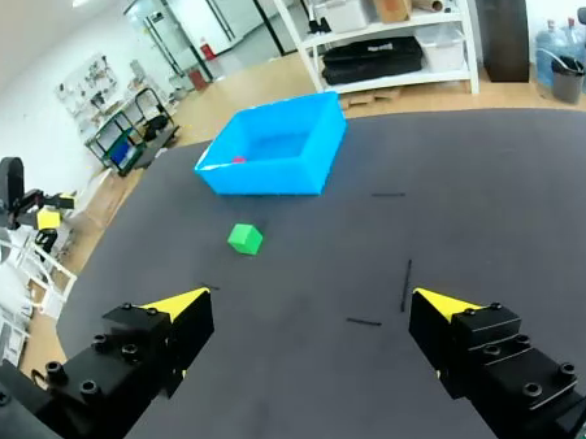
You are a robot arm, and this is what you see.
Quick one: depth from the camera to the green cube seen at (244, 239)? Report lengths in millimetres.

361 millimetres

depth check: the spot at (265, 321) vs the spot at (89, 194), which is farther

The spot at (89, 194)

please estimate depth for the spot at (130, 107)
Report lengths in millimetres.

3584 millimetres

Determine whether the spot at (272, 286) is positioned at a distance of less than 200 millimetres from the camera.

Nope

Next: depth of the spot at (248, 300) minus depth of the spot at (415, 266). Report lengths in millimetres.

70 millimetres

